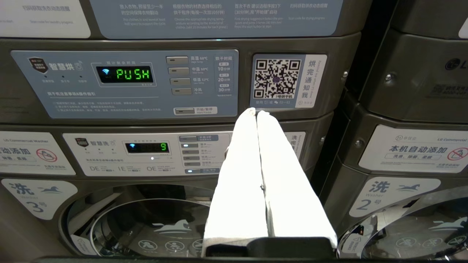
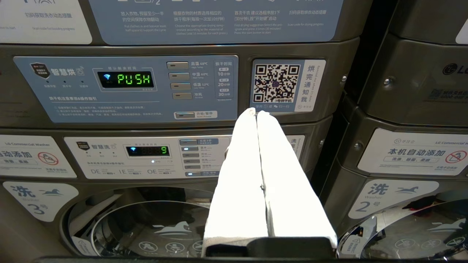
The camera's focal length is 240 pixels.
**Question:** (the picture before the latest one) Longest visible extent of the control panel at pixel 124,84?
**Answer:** 0.290 metres.

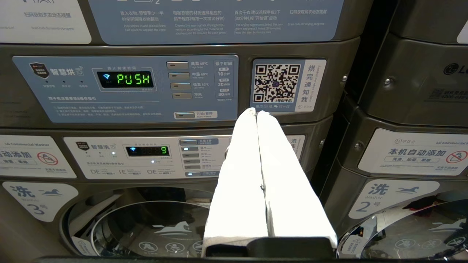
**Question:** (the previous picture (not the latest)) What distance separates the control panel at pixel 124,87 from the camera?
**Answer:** 0.328 metres.

